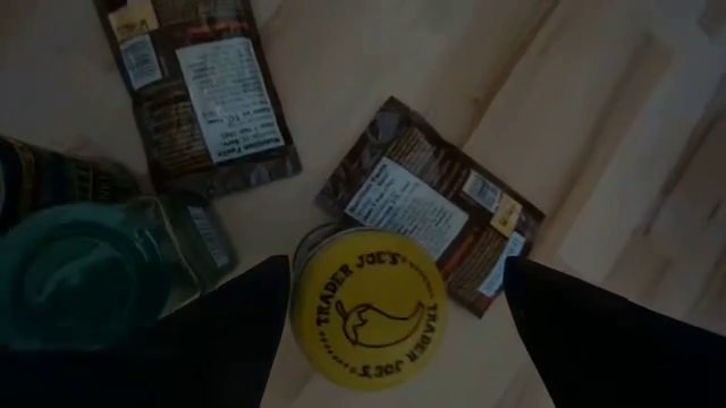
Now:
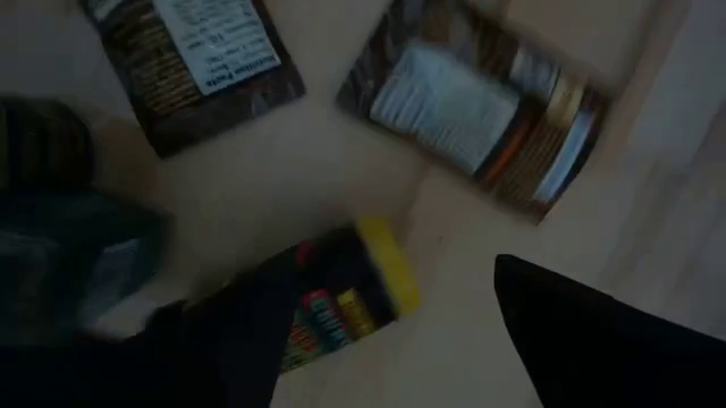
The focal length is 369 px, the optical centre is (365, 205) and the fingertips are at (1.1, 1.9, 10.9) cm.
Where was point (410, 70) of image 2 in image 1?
[381, 179]
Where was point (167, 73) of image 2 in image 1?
[185, 140]
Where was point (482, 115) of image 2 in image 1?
[437, 222]
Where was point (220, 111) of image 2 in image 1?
[225, 177]
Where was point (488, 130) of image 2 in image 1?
[443, 233]
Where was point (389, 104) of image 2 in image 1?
[362, 204]
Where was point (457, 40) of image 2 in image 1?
[420, 162]
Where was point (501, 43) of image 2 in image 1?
[457, 168]
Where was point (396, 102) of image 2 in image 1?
[368, 203]
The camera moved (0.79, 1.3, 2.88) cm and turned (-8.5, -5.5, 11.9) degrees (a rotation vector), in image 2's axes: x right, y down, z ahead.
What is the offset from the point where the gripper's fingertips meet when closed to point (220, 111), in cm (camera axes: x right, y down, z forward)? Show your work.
Match in image 1: (225, 177)
Lens distortion: small
Without the rotation = (225, 177) rotated by (8.5, 5.5, -11.9) degrees = (254, 149)
Shift in y = 149 - 111 = 38 px
Pixels from centre = 149 - 205 = -56 px
Depth = (focal length * move down - pixels from centre * move ahead) / shift = (369 * 1.3 - (-56) * 2.88) / 38 = (479.7 - (-161.28)) / 38 = 640.98 / 38 = 16.9 cm
Right of the camera = (x - centre x) * depth / focal length = (220 - 365) * 16.9 / 369 = -6.6 cm
Down from the camera = (y - centre y) * depth / focal length = (111 - 205) * 16.9 / 369 = -4.3 cm
From the fingertips = (right, down, depth) - fingertips = (-6.6, -4.3, 16.9) - (1.1, 1.9, 10.9) = (-7.7, -6.2, 6.0) cm
Between the fingers? no
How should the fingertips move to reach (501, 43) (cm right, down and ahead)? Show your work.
Match in image 1: (457, 168)
Lens distortion: small
Without the rotation = (457, 168) rotated by (8.5, 5.5, -11.9) degrees = (483, 87)
Shift in y = 87 - 43 = 44 px
Pixels from centre = 87 - 205 = -118 px
Depth = (focal length * move down - pixels from centre * move ahead) / shift = (369 * 1.3 - (-118) * 2.88) / 44 = (479.7 - (-339.84)) / 44 = 819.54 / 44 = 18.6 cm
Right of the camera = (x - centre x) * depth / focal length = (501 - 365) * 18.6 / 369 = 6.9 cm
Down from the camera = (y - centre y) * depth / focal length = (43 - 205) * 18.6 / 369 = -8.2 cm
From the fingertips = (right, down, depth) - fingertips = (6.9, -8.2, 18.6) - (1.1, 1.9, 10.9) = (5.8, -10.1, 7.7) cm
Between the fingers? no
